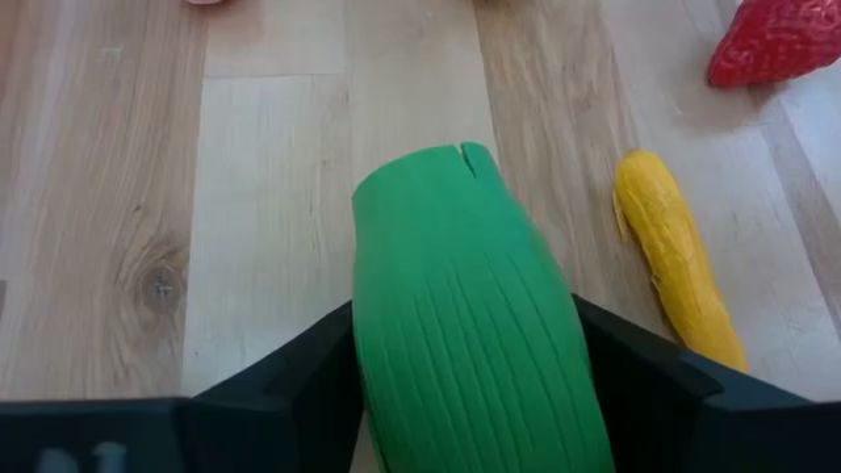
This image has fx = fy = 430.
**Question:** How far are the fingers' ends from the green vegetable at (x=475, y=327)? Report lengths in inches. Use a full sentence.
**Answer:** From the end effector fingertips to the green vegetable at (x=475, y=327) it is 1.5 in.

